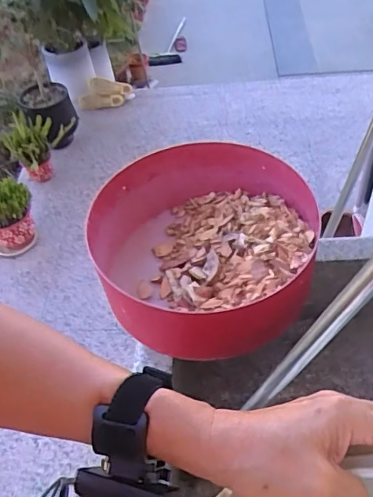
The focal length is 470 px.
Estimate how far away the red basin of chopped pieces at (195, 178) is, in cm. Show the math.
Edges: (84, 236), (318, 236)
Real span ~ 37.3 cm
Span in the image = 318 - 84 = 234 px
Depth = focal length * real span / span in the image = 470 * 37.3 / 234 = 74.9 cm
